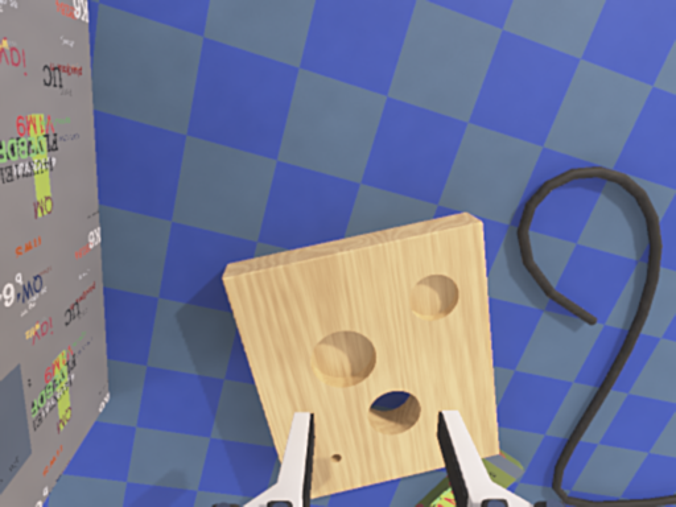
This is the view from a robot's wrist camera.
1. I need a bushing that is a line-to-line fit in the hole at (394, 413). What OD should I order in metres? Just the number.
0.023
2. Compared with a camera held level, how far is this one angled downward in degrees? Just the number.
70
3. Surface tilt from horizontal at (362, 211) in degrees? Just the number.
0
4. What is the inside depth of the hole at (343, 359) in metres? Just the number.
0.007
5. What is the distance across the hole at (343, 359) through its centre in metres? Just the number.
0.027
